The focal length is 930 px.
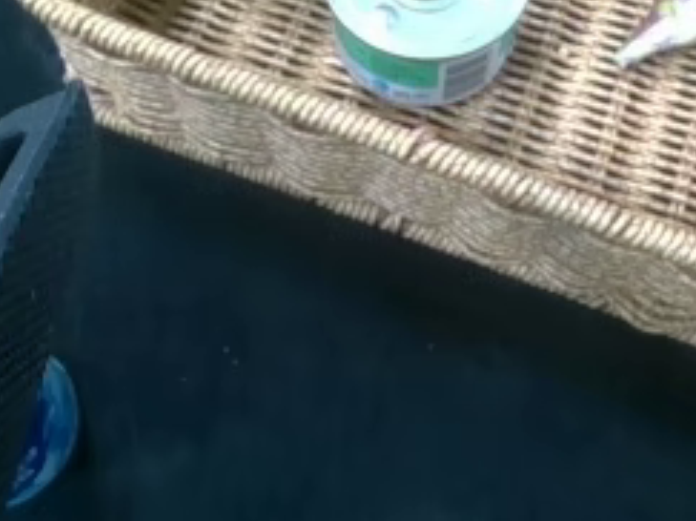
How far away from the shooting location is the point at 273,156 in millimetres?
290

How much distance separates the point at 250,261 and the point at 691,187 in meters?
0.15

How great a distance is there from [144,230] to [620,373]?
15.8 cm

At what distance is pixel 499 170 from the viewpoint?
9.42 inches

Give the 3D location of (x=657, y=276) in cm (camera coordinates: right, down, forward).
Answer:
(8.6, 0.4, 25.7)

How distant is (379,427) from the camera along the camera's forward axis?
0.940 feet

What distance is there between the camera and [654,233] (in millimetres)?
235

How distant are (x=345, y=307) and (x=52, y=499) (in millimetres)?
103

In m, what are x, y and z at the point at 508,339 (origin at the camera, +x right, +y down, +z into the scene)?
(0.051, 0.024, 0.295)

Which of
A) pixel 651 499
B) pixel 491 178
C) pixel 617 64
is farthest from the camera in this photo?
pixel 617 64

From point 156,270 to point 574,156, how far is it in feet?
0.47

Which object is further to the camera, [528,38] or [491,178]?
[528,38]

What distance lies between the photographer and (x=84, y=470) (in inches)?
11.17

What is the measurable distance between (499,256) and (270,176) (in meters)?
0.08

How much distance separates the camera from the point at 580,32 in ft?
1.07

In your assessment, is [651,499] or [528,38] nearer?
[651,499]

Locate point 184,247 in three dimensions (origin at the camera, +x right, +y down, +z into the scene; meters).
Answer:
(-0.053, -0.005, 0.306)

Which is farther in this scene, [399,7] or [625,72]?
[625,72]

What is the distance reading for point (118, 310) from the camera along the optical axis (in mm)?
299

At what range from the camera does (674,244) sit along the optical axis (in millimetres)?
234

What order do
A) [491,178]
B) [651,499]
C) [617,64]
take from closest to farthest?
1. [491,178]
2. [651,499]
3. [617,64]

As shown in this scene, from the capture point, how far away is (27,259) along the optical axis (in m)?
0.10

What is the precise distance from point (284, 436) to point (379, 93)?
114mm
